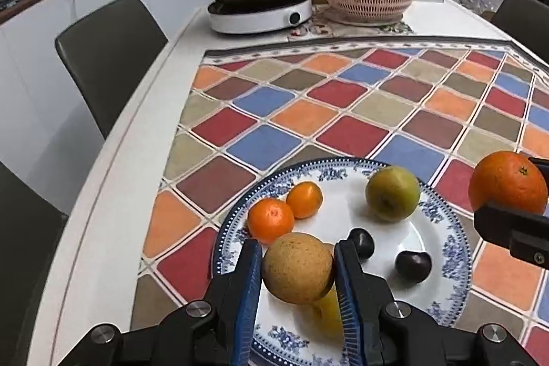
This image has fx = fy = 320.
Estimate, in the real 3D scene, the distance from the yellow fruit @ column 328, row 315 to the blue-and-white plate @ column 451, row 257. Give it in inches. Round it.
5 inches

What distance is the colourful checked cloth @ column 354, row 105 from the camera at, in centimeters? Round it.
43 centimeters

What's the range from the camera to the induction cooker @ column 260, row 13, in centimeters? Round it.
61 centimeters

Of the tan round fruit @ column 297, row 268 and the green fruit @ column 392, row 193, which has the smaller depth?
the tan round fruit

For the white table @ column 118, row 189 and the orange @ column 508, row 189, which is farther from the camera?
the white table

